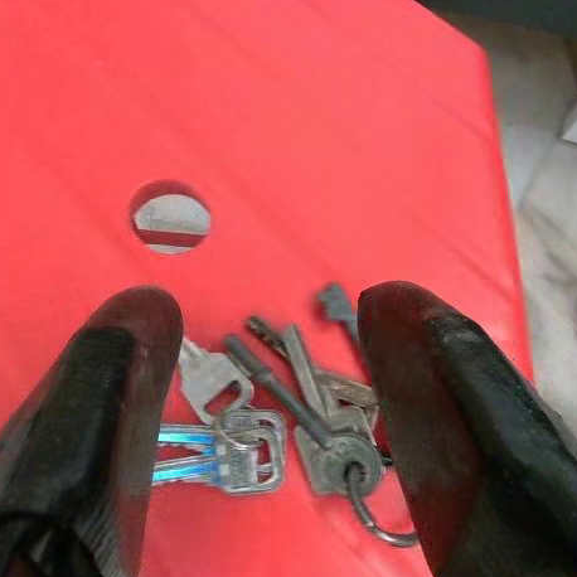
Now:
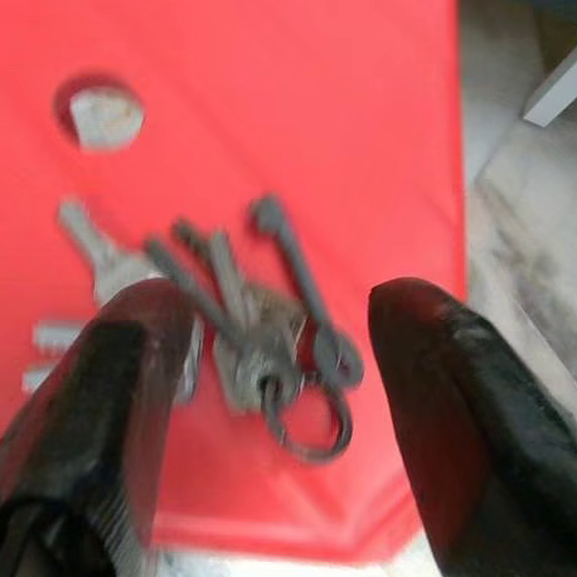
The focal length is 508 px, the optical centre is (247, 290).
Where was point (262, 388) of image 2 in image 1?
[346, 474]
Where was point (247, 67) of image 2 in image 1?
[300, 161]
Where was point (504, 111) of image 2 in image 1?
[541, 133]
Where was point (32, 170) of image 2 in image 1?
[117, 279]
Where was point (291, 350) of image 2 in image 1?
[369, 437]
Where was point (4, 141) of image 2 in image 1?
[91, 254]
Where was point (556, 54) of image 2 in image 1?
out of view
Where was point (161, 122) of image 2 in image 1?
[227, 222]
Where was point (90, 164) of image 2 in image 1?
[167, 268]
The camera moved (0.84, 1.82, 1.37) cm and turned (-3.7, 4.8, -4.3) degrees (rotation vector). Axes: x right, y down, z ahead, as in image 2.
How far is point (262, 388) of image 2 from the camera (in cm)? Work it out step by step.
In image 1: (346, 474)
Lens distortion: small
With the camera's turn undone = (346, 474) rotated by (3.7, -4.8, 4.3) degrees = (289, 441)
Disparity in y = 441 - 388 = 53 px
Pixels from centre = 441 - 290 = 151 px
Depth = (focal length × move down - pixels from centre × move ahead) / disparity = (508 × 1.82 - 151 × 1.37) / 53 = (924.56 - 206.87) / 53 = 717.69 / 53 = 13.5 cm
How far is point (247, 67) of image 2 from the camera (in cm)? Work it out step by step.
In image 1: (300, 161)
Lens distortion: small
With the camera's turn undone = (300, 161) rotated by (3.7, -4.8, 4.3) degrees = (269, 129)
Disparity in y = 129 - 67 = 62 px
Pixels from centre = 129 - 290 = -161 px
Depth = (focal length × move down - pixels from centre × move ahead) / disparity = (508 × 1.82 - (-161) × 1.37) / 62 = (924.56 - (-220.57)) / 62 = 1145.13 / 62 = 18.5 cm
